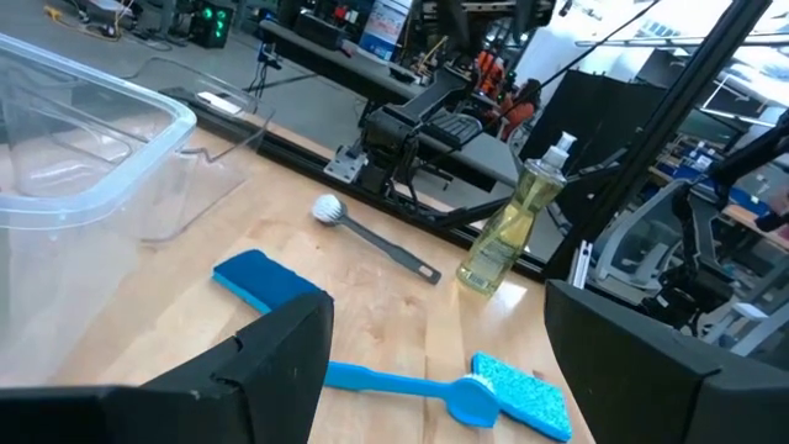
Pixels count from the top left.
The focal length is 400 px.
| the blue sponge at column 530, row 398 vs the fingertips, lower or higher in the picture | lower |
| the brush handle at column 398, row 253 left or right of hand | left |
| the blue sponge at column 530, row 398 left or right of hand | right |
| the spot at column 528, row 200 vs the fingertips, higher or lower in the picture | higher |
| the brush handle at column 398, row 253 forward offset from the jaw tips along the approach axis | 41 cm |
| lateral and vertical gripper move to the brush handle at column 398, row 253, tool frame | 1 cm left, then 17 cm down |
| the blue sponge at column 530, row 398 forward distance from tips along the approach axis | 22 cm |
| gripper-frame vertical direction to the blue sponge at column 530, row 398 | down |
